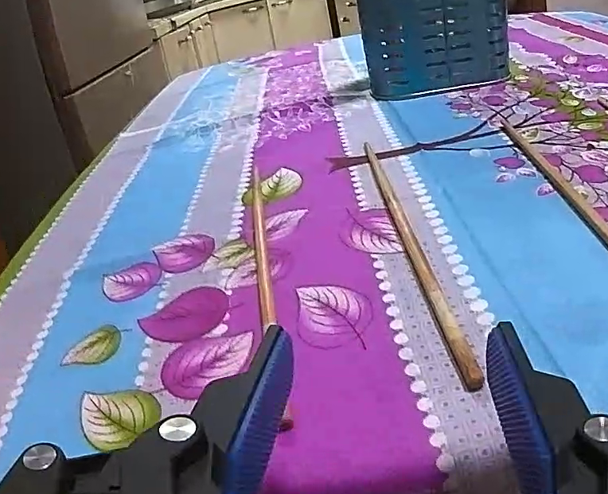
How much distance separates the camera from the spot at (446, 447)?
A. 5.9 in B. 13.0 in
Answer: A
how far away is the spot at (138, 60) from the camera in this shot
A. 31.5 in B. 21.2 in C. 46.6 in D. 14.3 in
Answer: C
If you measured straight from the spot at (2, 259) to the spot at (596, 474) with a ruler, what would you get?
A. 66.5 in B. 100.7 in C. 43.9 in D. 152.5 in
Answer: C
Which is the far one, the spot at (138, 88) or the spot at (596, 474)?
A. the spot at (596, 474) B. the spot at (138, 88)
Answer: B
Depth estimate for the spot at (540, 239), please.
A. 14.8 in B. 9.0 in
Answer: B
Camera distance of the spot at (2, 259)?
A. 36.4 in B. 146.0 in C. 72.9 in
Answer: A
